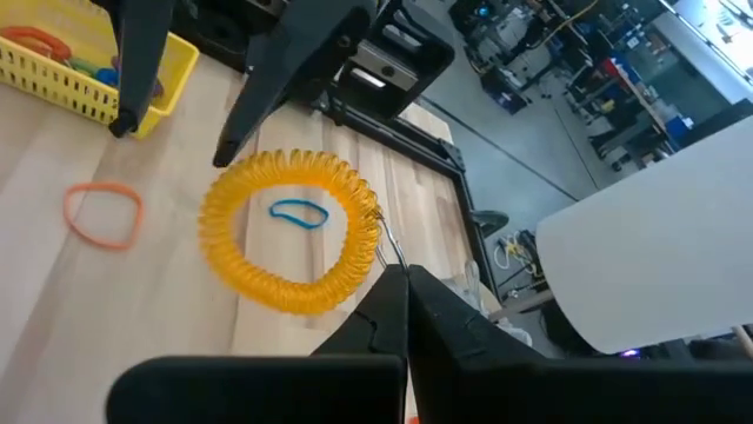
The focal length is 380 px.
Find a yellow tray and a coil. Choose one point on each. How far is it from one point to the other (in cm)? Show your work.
Yellow tray: at (72, 19), depth ≈ 37.1 cm
Coil: at (312, 169), depth ≈ 10.9 cm
Gap in the image plane ≈ 33.1 cm
Depth gap = 37.1 - 10.9 = 26.2 cm
Total distance = √(gap in the image plane² + depth gap²) = √(33.1² + 26.2²) = 42.2 cm
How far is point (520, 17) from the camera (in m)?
4.310
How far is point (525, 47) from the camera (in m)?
4.358
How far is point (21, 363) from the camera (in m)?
0.239
